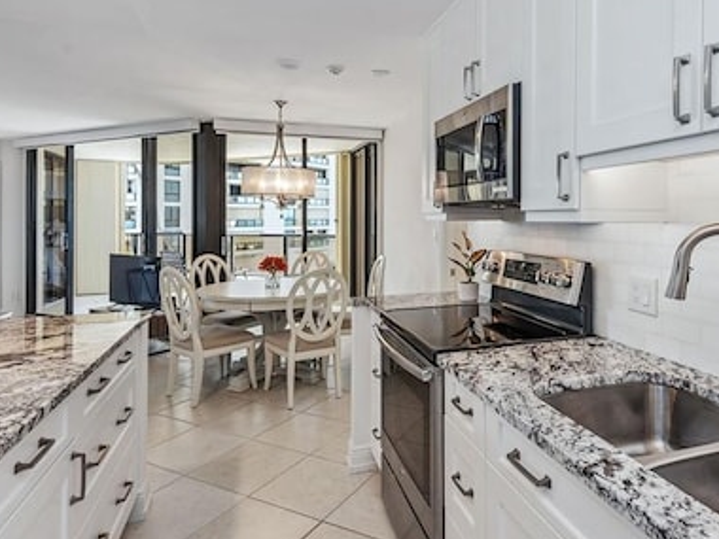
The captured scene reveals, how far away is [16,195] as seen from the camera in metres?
6.94

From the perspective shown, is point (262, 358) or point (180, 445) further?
point (262, 358)

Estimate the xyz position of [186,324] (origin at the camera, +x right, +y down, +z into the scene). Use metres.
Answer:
(-1.18, 0.37, 3.93)

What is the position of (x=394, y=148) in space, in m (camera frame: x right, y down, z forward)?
(0.39, -1.28, 5.39)

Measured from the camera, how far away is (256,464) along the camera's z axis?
2.93m

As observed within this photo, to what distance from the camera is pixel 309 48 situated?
301cm

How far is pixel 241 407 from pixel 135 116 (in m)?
3.23

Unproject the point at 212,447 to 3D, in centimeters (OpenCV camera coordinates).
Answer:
(-79, 99, 318)

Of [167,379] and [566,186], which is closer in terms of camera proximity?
[566,186]

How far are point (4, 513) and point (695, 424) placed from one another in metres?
1.54

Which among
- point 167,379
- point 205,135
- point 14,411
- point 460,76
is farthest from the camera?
point 205,135

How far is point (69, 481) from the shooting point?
1557 mm

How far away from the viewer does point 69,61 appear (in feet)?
11.7

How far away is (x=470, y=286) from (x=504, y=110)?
3.39ft

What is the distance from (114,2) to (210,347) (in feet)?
7.51

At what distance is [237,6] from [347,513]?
7.70ft

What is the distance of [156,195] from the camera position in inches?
237

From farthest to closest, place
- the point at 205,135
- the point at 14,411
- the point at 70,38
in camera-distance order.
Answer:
the point at 205,135 > the point at 70,38 > the point at 14,411

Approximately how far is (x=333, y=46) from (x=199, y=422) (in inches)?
97.0

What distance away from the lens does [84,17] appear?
8.51 feet

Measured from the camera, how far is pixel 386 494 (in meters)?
2.32

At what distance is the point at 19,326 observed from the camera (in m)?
2.20

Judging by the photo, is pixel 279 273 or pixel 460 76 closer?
pixel 460 76
